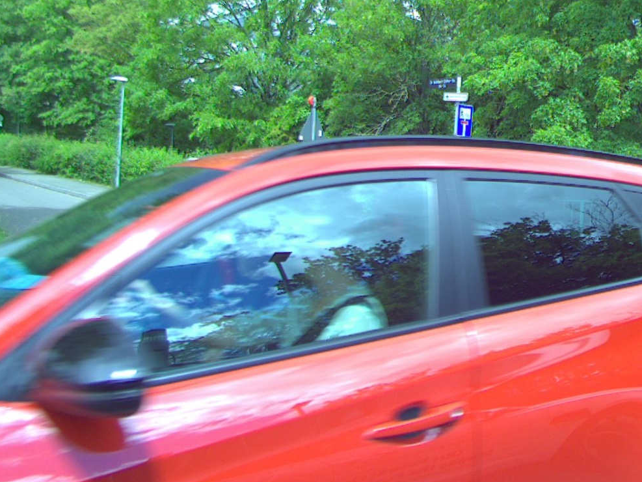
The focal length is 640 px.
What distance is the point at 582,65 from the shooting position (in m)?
13.1

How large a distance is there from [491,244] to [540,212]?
0.21 metres

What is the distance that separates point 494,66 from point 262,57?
572 inches

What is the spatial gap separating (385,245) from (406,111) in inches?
814

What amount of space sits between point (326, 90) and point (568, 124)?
15806 millimetres

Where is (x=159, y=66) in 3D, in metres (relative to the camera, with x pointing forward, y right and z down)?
(35.41, -8.58, -9.01)

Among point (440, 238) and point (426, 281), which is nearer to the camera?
point (440, 238)

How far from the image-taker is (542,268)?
76.5 inches

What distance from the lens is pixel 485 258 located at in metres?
2.06

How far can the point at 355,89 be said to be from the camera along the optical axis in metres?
25.1

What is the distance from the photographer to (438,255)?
1.99 metres

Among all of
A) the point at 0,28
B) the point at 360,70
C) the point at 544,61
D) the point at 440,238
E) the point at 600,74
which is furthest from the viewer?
the point at 0,28

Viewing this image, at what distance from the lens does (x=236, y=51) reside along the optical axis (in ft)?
86.2

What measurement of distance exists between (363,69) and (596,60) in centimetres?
1202

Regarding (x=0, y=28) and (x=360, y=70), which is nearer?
(x=360, y=70)

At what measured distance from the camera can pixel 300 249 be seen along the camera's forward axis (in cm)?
221

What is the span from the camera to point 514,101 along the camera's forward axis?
13239mm

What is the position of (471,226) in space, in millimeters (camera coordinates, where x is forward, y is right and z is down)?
(2083, 504, -45)

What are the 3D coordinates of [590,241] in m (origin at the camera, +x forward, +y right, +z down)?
(1.92, 0.84, 0.00)

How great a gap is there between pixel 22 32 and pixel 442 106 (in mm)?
45849

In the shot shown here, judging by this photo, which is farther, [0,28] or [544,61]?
[0,28]

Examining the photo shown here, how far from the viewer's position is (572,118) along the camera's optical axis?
12.5 m

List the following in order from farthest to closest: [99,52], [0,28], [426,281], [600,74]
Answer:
1. [0,28]
2. [99,52]
3. [600,74]
4. [426,281]
